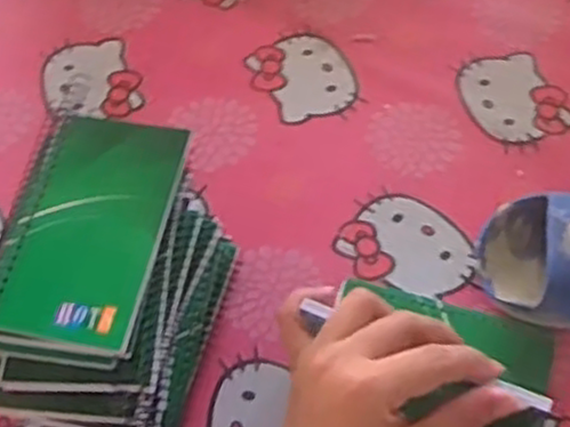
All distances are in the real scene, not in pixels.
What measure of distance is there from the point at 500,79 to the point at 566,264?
0.565 feet

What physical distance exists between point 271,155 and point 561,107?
0.215 m

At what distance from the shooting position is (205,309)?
19.75 inches

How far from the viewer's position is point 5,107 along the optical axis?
60.2 centimetres

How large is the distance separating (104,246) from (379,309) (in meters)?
0.148

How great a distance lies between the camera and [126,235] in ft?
1.399

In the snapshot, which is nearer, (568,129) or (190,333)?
(190,333)

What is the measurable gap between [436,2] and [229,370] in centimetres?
33.0

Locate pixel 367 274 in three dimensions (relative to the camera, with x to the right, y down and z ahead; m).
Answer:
(0.054, 0.039, 0.525)

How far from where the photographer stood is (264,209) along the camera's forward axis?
1.792 ft

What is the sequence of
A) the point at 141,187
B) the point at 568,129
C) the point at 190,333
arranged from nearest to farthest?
the point at 141,187, the point at 190,333, the point at 568,129

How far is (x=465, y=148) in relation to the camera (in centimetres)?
56.5

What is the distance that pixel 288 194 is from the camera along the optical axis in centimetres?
55.2

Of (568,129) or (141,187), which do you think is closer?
(141,187)

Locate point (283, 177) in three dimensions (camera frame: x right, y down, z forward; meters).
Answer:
(-0.001, -0.026, 0.559)

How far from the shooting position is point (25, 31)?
630mm

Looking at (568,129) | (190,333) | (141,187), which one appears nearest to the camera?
(141,187)

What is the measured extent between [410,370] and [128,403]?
148mm

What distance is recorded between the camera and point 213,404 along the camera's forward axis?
19.38 inches

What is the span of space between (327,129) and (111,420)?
258 mm

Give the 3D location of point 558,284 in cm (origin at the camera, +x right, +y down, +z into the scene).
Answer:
(16.2, 4.2, 47.8)

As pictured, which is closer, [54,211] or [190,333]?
[54,211]

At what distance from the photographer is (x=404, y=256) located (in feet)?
1.737
